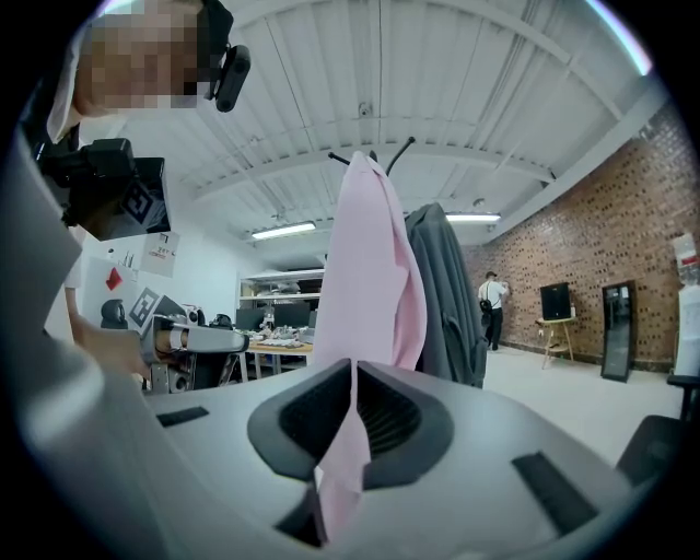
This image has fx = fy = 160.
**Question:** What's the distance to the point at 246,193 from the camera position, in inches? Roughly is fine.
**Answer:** Depth: 82 inches.

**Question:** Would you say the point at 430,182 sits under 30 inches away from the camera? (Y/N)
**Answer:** N

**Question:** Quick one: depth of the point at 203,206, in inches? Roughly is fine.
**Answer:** It's roughly 80 inches from the lens.

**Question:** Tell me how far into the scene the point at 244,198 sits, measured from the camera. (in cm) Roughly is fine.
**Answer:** 221 centimeters or so.

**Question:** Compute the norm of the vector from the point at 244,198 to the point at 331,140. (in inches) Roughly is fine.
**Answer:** roughly 66 inches

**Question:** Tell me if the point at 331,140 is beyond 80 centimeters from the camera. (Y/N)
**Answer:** Y

